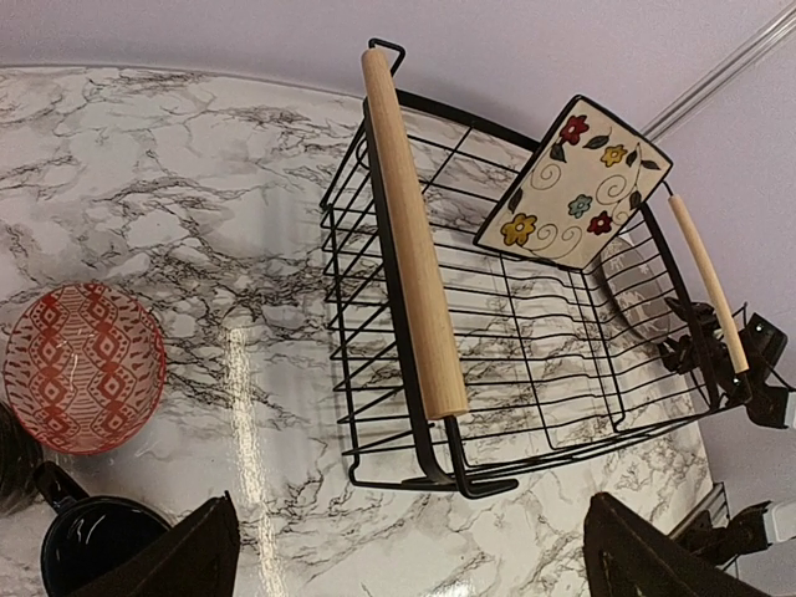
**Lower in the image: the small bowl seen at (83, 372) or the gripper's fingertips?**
The gripper's fingertips

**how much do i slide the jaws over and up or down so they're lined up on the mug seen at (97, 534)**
Left 21 centimeters / down 14 centimeters

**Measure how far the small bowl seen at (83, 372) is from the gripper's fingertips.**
Approximately 29 centimeters

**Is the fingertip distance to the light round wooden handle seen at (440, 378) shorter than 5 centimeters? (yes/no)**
No

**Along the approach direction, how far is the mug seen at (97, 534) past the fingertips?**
Approximately 6 centimeters

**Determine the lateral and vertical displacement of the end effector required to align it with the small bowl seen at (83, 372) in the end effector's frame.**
Left 24 centimeters / down 6 centimeters

